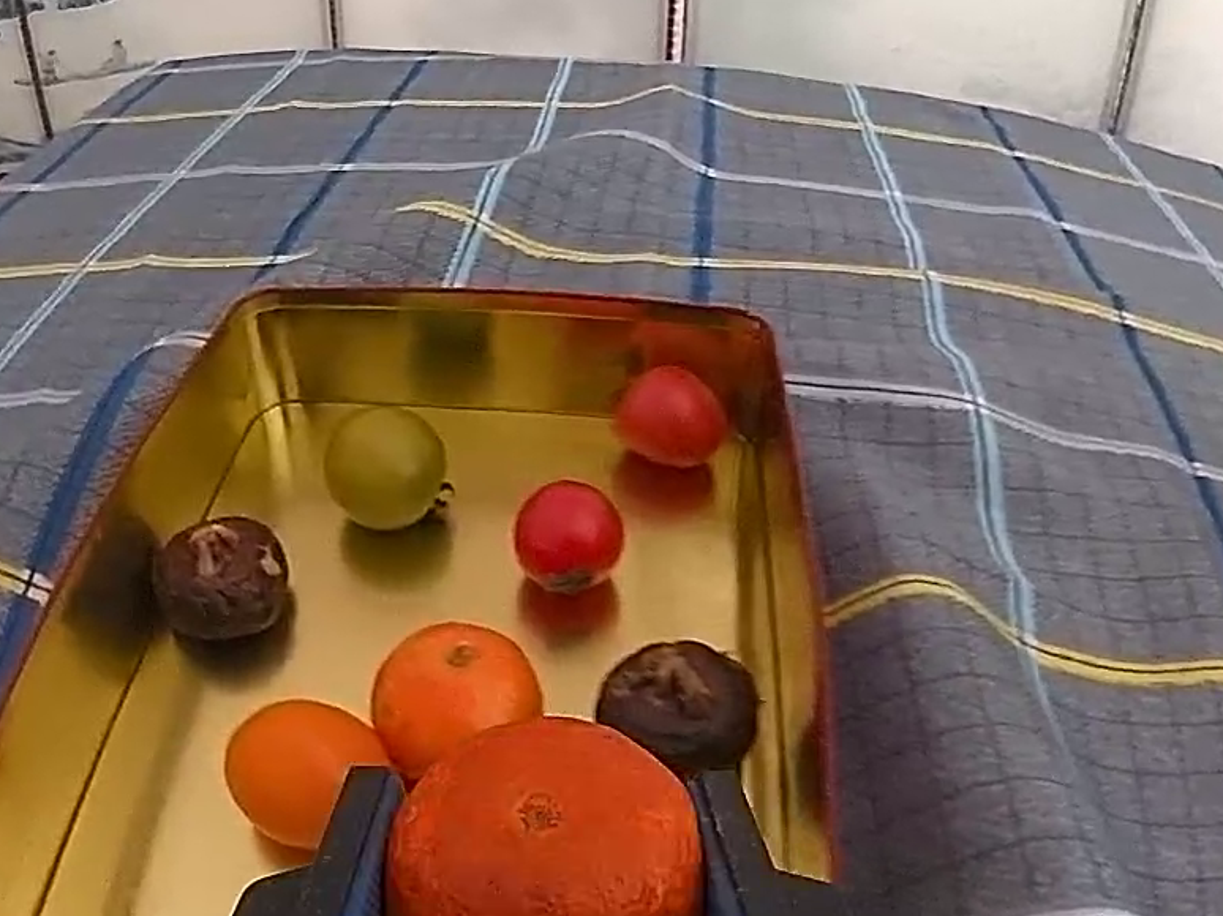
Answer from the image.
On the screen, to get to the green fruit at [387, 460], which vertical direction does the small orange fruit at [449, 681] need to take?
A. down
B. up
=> B. up
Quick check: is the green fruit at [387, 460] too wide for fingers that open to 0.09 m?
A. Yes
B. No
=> B. No
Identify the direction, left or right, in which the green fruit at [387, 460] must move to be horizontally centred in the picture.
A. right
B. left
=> A. right
